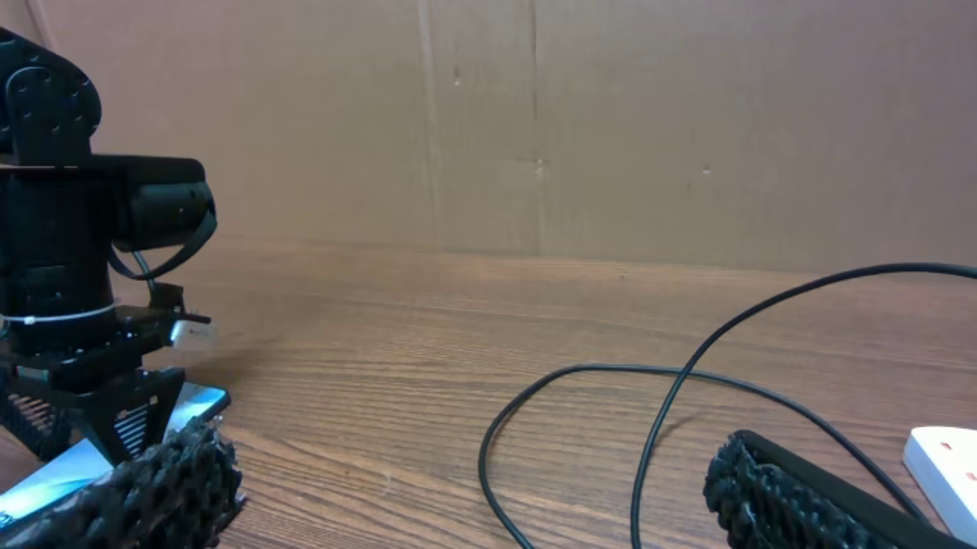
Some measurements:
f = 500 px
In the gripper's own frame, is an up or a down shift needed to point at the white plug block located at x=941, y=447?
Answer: down
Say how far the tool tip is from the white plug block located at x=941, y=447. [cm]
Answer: 33.5 cm
